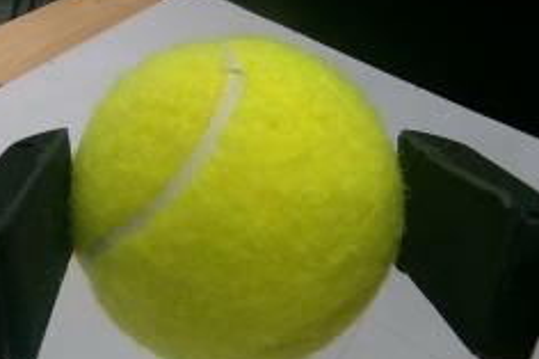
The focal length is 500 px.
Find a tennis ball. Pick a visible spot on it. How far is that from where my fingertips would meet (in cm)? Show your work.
Where the fingertips would meet: at (222, 186), depth ≈ 10.8 cm
Tennis ball: at (236, 197), depth ≈ 8.2 cm
Forward = object depth - fingertip depth = 8.2 - 10.8 = -2.6 cm
Right of the fingertips ≈ 0.1 cm
Down from the fingertips ≈ 0.3 cm
Distance = √(forward² + right² + down²) = √((-2.6)² + 0.1² + 0.3²) = 2.6 cm
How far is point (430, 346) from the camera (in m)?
0.27
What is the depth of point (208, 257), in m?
0.09
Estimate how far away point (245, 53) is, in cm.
9.4
